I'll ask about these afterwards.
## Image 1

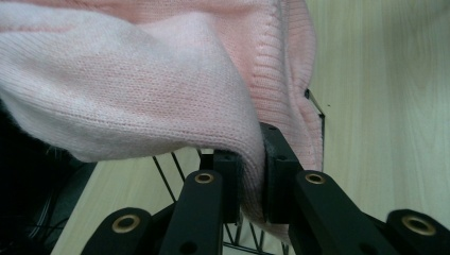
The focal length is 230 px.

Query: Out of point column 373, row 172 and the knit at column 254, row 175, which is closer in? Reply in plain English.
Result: The knit at column 254, row 175, by the look of it.
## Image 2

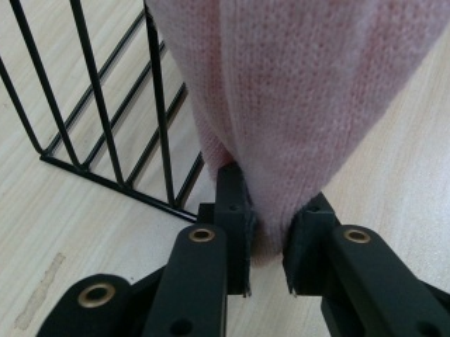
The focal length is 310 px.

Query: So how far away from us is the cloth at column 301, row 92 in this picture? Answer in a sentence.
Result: It's 2.2 in away.
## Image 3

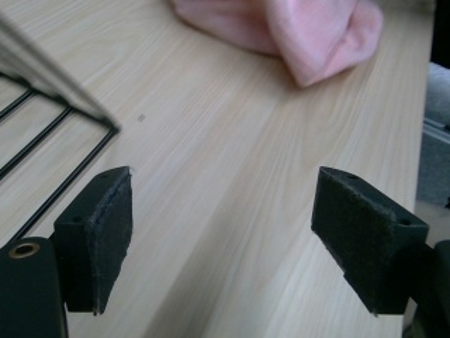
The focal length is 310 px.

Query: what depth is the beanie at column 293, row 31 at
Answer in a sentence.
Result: It's 8.9 in away.
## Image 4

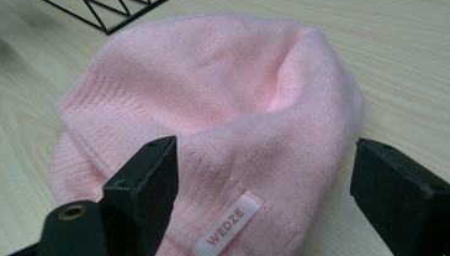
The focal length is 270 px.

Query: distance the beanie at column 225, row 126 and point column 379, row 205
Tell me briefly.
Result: Roughly 3.2 in in a straight line.
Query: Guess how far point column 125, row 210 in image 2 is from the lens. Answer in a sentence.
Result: I'd say 6.8 in.
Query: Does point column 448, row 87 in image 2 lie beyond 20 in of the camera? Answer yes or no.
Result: No
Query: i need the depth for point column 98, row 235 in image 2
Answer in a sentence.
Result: The camera is 6.7 in from point column 98, row 235 in image 2.
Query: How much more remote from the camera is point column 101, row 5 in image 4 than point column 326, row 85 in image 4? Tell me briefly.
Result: Around 7.6 in, I think.
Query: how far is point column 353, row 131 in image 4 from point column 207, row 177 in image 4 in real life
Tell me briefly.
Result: Around 3.4 in.
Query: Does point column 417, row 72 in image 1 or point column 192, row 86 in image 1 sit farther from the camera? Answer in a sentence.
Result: It would be point column 417, row 72 in image 1.
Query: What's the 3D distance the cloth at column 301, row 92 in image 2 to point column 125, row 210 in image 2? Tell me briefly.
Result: 5.5 in
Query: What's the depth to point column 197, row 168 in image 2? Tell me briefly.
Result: Maybe 6.8 in.
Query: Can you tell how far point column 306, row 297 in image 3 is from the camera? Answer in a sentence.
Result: I'd say 6.1 in.
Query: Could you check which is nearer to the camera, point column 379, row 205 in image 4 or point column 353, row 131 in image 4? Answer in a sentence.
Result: I'd say point column 379, row 205 in image 4.
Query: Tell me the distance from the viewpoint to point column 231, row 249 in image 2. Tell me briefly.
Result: Roughly 3.1 in from the viewpoint.
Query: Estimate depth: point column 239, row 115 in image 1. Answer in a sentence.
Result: I'd say 3.3 in.
